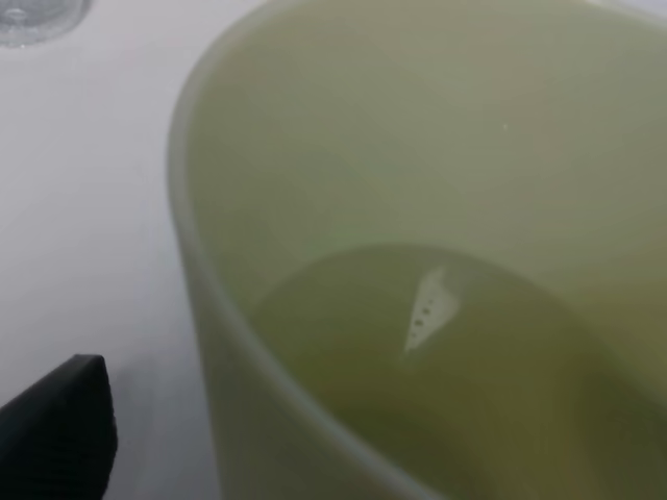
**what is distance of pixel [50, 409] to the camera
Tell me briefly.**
Looks like 9.5 centimetres.

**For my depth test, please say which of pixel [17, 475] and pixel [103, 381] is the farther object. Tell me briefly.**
Pixel [103, 381], it's more distant.

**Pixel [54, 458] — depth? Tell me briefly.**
The camera is 9.6 centimetres from pixel [54, 458].

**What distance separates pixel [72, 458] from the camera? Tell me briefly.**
Roughly 10.2 centimetres.

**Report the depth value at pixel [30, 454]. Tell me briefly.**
Somewhere near 8.9 centimetres.

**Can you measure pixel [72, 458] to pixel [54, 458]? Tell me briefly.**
It's about 0.6 centimetres.

